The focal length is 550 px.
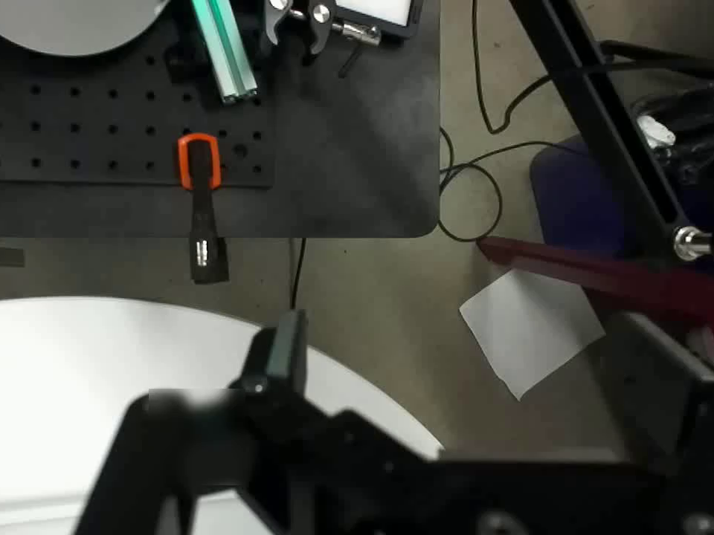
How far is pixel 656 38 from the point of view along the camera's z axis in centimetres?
150.7

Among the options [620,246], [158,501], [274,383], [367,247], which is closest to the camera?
[158,501]

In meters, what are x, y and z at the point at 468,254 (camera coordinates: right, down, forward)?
(0.275, -0.032, 1.344)

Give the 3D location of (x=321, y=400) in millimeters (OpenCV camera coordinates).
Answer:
(-33, 123, 506)

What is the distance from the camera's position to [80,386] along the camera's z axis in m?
0.456

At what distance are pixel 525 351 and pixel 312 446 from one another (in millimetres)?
1372

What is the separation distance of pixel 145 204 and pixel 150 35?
4.77 inches

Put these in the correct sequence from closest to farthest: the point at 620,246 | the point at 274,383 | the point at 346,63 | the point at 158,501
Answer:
the point at 158,501, the point at 274,383, the point at 346,63, the point at 620,246

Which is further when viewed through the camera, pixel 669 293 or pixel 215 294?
pixel 215 294

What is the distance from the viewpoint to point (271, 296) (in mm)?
1224

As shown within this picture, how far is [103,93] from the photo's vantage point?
0.384 meters

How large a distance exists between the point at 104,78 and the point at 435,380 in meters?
1.092

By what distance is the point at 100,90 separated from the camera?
1.258ft

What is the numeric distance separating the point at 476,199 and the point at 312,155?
0.989m

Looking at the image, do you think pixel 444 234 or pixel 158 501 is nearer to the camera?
pixel 158 501

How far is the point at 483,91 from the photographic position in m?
1.370

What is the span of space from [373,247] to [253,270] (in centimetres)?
28.3

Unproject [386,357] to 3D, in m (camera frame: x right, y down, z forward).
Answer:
(0.069, 0.213, 1.295)

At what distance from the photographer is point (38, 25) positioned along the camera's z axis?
36.5 cm

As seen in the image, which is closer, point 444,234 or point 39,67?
point 39,67

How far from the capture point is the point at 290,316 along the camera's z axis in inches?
5.80

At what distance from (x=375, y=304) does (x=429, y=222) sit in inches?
32.89

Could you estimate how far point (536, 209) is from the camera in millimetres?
1401
